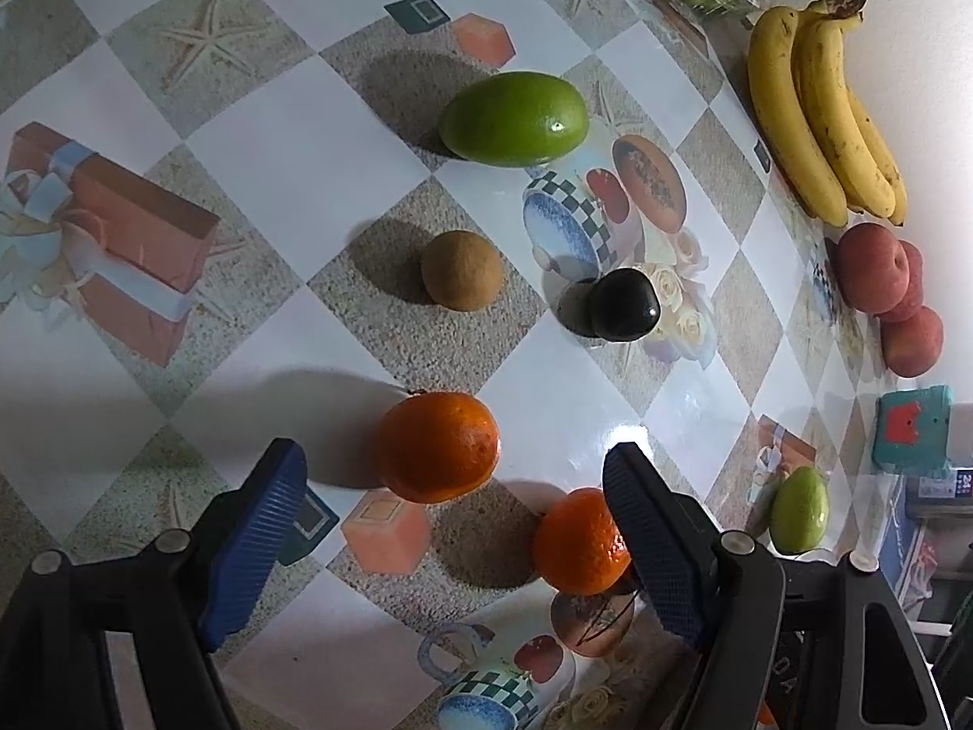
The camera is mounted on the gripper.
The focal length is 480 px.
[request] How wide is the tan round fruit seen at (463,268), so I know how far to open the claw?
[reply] 26 millimeters.
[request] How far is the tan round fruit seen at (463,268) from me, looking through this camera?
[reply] 147 millimeters.
